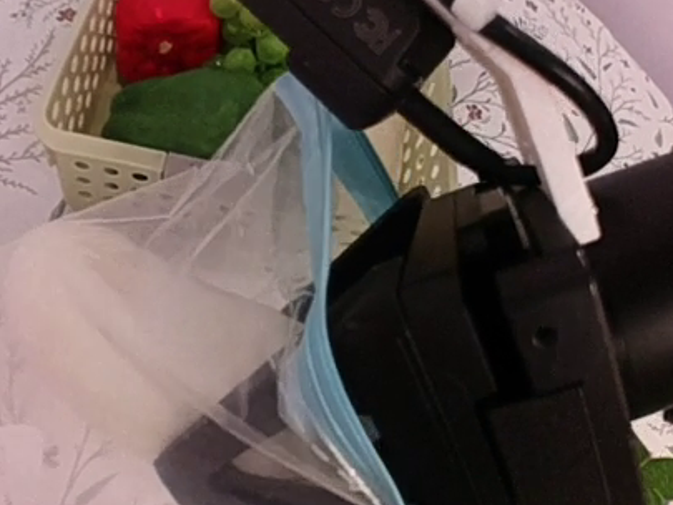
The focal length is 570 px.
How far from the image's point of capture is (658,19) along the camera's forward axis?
57.9 centimetres

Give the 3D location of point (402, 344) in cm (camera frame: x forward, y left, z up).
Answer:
(8.1, -1.0, -1.3)

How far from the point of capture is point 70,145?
0.732 feet

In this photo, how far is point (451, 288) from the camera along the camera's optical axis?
0.079 meters

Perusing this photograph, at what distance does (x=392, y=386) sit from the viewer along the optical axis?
0.275 ft

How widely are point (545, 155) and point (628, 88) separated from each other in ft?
1.848

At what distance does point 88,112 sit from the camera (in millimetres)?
308

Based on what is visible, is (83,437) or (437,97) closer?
(83,437)

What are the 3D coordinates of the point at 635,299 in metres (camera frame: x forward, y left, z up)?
(0.092, -0.053, -0.009)

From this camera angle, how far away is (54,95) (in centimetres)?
23.3

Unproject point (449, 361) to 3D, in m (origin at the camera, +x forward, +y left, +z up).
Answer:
(0.080, -0.016, -0.016)

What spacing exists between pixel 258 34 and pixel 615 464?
29.4 centimetres

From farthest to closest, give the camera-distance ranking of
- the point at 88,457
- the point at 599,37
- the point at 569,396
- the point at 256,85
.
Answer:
the point at 599,37 > the point at 256,85 > the point at 88,457 > the point at 569,396

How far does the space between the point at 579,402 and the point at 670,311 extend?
31mm

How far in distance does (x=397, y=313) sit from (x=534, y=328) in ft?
0.064

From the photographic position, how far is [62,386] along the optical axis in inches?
10.27

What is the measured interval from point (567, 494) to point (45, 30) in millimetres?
397

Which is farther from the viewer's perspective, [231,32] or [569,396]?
[231,32]

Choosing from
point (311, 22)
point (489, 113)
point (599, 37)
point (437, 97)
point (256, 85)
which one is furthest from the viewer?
point (599, 37)

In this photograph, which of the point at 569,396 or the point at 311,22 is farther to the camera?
the point at 311,22

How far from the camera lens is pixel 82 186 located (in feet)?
0.885

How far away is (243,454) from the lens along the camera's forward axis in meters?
0.114

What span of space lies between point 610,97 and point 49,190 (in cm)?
52.0
